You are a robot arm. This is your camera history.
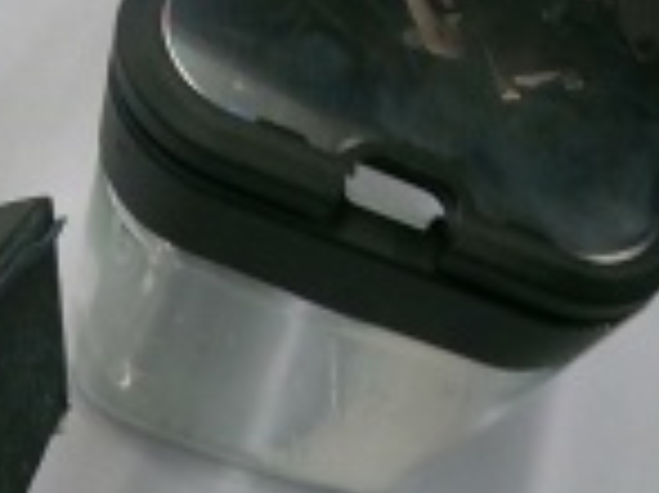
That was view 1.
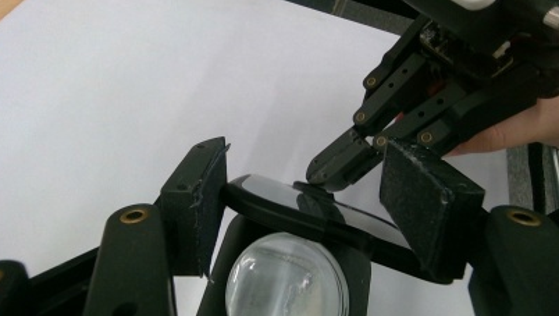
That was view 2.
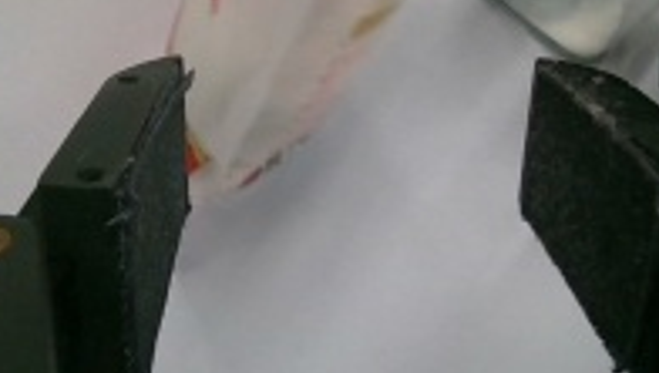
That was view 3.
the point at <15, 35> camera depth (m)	0.236
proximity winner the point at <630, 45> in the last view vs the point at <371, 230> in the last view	point at <371, 230> in the last view
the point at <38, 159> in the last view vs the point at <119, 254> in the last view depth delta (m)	0.149
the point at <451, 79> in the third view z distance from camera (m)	0.297
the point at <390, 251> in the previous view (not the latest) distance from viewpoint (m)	0.086
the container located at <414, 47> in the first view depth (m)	0.119
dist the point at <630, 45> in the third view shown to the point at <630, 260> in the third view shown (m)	0.290
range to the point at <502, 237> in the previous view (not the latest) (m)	0.061
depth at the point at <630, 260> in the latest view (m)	0.081
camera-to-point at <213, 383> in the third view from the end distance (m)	0.147
